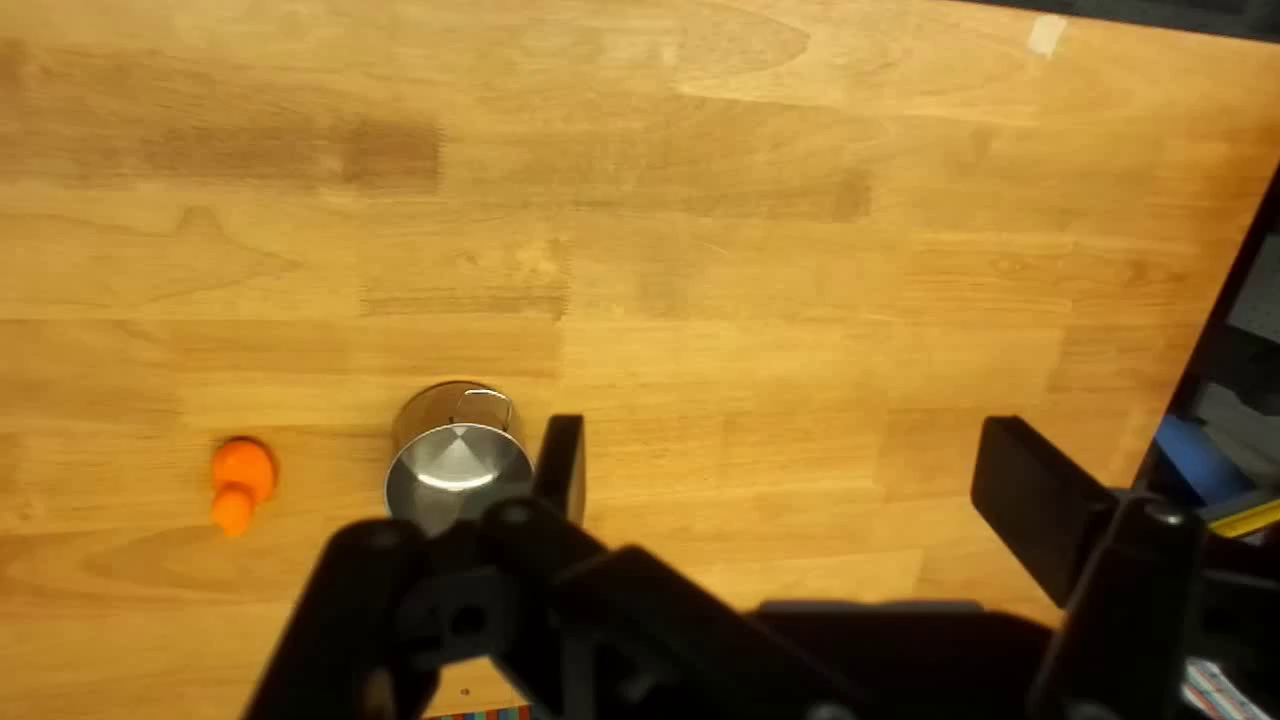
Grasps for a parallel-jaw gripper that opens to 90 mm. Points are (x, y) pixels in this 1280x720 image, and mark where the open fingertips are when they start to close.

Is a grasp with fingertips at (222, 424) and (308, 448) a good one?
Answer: No

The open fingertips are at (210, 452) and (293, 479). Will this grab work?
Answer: No

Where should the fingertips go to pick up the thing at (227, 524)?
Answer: [[202, 473], [285, 497]]

